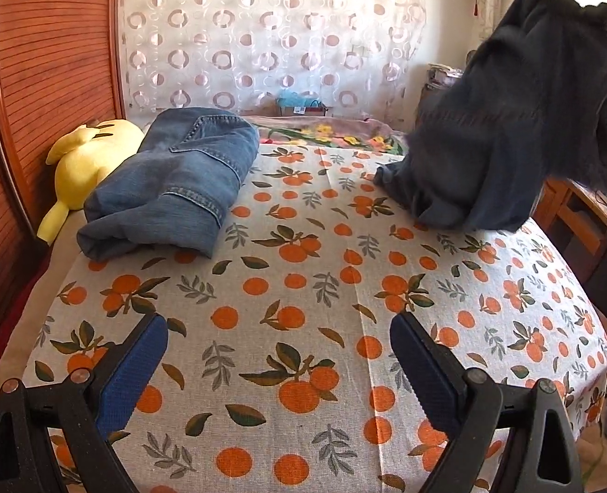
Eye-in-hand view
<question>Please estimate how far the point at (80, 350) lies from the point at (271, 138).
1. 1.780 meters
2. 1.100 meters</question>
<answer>2</answer>
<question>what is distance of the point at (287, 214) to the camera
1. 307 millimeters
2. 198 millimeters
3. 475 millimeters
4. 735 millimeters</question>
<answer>1</answer>
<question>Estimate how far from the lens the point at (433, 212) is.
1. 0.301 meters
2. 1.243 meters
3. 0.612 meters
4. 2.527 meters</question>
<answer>1</answer>
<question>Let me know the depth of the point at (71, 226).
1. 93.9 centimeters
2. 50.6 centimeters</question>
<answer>2</answer>
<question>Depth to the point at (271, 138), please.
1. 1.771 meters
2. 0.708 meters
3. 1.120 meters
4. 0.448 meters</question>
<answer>3</answer>
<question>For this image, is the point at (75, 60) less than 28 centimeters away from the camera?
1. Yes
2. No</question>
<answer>2</answer>
